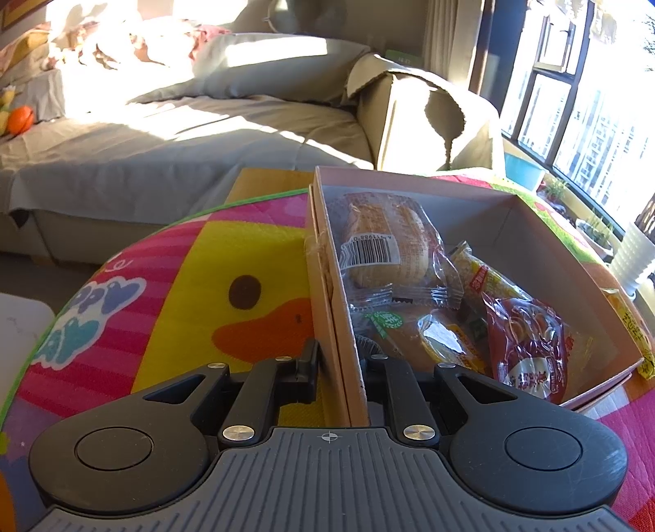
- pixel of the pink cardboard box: <541, 253>
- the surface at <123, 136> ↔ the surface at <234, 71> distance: 55.1 cm
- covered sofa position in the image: <205, 135>
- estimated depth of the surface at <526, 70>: 231.3 cm
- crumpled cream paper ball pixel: Can't see any crumpled cream paper ball
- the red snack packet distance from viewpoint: 13.5 cm
